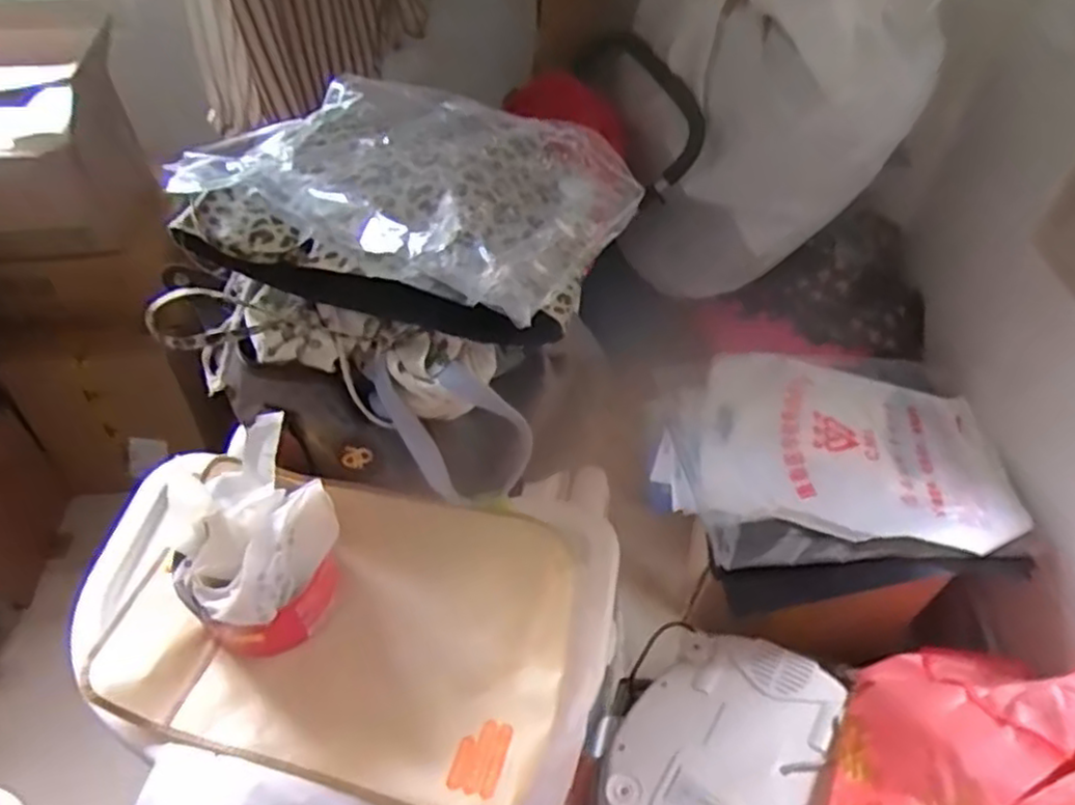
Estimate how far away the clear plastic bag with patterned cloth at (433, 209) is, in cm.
77.4
